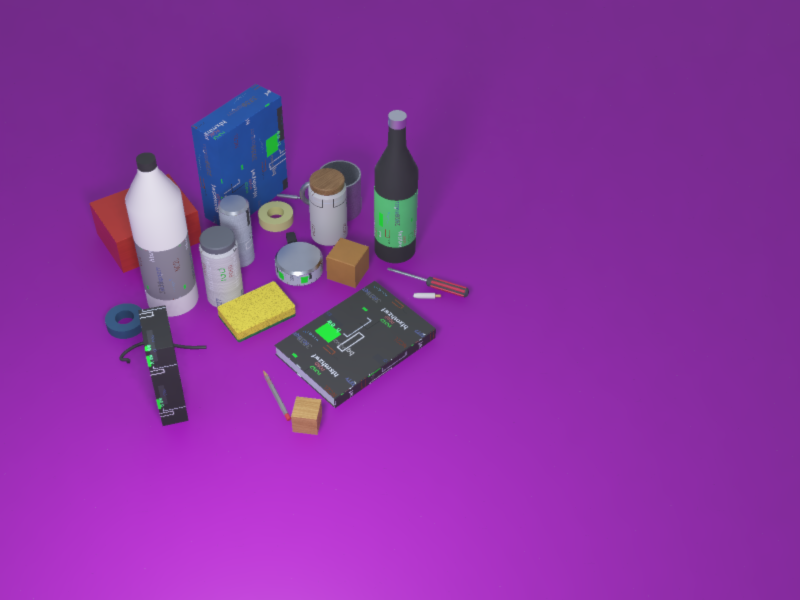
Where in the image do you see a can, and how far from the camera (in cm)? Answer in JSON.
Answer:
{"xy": [239, 225], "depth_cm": 185.5}

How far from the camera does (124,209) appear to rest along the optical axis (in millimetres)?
1921

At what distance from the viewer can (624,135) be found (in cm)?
222.0

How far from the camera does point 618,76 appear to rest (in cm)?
236.6

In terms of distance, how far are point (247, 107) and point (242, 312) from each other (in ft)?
1.227

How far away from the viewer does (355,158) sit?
84.75 inches

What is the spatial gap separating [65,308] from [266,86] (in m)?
0.724

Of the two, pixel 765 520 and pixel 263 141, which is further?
pixel 263 141

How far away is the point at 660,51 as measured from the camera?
243.7cm

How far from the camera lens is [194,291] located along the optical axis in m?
1.849

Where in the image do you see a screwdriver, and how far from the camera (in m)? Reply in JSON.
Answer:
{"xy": [439, 284], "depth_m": 1.888}

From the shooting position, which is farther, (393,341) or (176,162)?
(176,162)

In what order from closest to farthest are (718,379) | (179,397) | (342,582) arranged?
(342,582), (179,397), (718,379)

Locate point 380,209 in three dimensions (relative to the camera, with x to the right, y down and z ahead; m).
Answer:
(-0.034, -0.158, 1.867)

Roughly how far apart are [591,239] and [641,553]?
2.168ft

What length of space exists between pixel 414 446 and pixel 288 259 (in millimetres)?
438

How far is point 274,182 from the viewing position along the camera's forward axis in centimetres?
204.2

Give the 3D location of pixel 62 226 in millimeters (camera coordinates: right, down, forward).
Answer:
(-629, -137, 2000)

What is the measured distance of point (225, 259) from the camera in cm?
177.5
